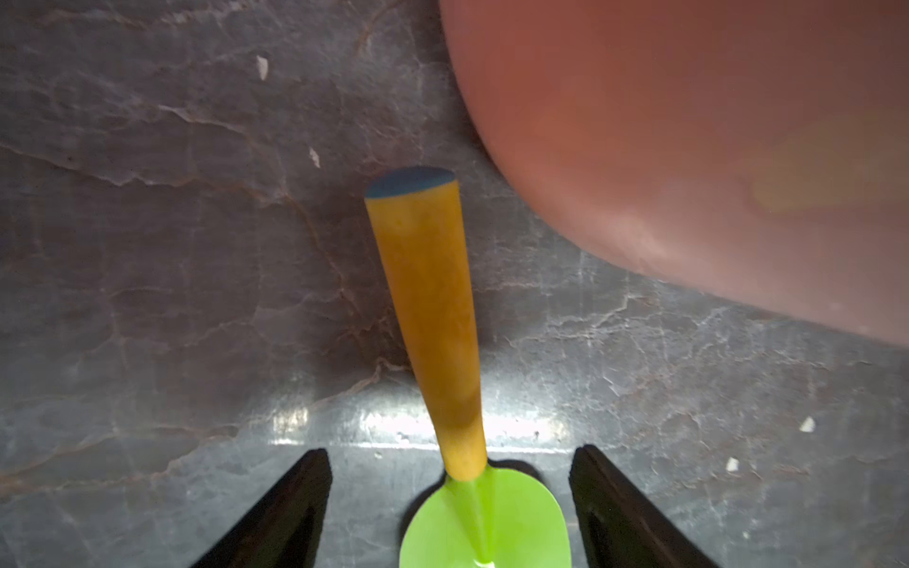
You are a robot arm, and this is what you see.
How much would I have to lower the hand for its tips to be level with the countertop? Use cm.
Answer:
3.3
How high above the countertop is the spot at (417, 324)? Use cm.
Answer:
3.1
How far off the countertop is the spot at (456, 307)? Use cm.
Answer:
3.2
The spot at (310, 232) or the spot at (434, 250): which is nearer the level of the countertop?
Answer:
spot at (310, 232)
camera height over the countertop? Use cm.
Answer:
11.8
